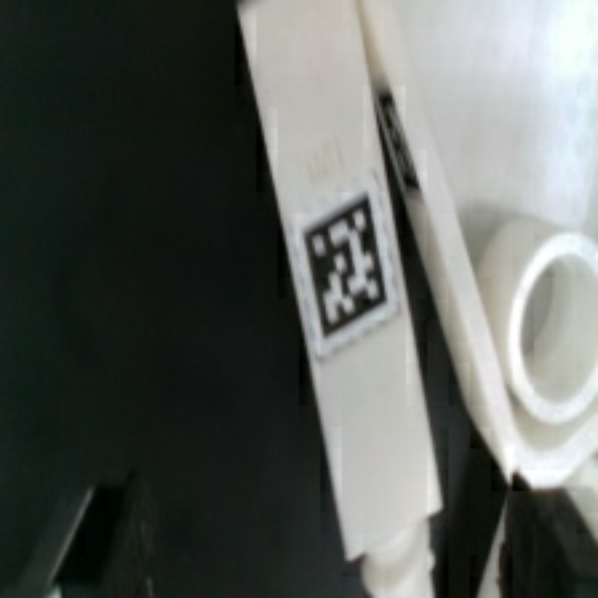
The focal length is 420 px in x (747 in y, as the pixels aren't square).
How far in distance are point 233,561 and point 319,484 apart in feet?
0.12

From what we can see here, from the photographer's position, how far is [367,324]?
0.12m

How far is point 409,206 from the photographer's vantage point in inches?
5.69

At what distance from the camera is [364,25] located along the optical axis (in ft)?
0.39

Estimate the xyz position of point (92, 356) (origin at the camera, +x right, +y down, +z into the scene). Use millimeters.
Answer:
(-77, 13, 155)

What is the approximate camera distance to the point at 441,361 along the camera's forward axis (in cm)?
15.7

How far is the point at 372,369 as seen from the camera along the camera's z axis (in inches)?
4.97

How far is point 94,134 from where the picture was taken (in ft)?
0.48

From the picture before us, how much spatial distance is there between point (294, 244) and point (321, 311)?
1.4 cm

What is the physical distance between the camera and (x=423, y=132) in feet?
0.39

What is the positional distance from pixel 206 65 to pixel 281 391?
70 mm

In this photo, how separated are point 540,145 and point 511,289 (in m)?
0.04

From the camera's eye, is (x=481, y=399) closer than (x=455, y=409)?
Yes

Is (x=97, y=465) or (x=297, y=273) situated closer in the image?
(x=297, y=273)

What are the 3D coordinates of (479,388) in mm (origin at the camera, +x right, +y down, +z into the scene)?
(54, 16, 129)

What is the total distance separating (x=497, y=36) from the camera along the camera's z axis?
0.14m

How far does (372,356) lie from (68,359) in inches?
4.34

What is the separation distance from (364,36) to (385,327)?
0.158ft

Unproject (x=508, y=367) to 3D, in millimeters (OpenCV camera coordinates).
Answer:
(61, 12, 126)

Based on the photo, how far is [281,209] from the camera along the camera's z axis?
0.397 feet

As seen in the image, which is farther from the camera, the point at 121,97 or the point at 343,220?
the point at 121,97
